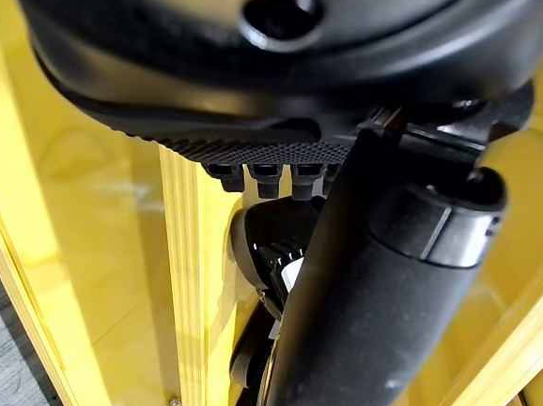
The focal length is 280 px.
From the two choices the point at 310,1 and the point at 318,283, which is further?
the point at 318,283

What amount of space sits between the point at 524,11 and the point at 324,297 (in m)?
0.065

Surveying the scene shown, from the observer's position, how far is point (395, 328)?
0.217 ft

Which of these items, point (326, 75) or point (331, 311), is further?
point (331, 311)

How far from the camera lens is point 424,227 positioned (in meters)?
0.055

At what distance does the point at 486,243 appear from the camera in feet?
0.186

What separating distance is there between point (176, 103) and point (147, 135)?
0.71 inches

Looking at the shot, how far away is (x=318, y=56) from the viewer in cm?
4.7

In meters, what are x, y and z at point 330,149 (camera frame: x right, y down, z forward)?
(0.017, -0.016, 0.083)

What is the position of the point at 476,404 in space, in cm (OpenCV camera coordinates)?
(26.0, 25.6, 32.8)

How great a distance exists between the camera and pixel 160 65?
52 mm

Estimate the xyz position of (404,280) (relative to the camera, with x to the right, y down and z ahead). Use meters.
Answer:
(0.029, 0.017, 0.060)

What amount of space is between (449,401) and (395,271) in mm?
437

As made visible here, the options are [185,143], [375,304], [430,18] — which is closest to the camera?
[430,18]

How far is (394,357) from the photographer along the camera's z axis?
0.231ft

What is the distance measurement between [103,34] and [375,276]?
68 mm

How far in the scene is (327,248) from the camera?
0.229ft

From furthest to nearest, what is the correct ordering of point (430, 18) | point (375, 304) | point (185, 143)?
point (185, 143)
point (375, 304)
point (430, 18)

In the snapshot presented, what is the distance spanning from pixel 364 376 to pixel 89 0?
100 millimetres

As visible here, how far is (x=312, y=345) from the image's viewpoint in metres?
0.078

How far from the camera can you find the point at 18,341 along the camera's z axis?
77.2 centimetres

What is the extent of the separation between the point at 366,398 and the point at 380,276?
0.045 metres
